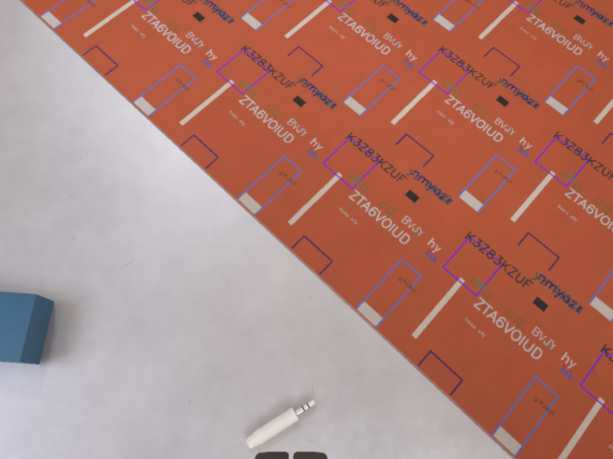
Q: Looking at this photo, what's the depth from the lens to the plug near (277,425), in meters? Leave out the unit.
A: 0.303
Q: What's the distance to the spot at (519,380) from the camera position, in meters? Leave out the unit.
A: 0.990
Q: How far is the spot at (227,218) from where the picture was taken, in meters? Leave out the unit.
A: 0.354
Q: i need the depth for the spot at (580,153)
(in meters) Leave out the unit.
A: 1.164
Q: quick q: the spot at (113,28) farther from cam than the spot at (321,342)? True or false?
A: True.
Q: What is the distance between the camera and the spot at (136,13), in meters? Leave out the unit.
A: 1.234
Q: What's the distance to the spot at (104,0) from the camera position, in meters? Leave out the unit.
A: 1.242
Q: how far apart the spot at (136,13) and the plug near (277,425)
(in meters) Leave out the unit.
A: 1.218
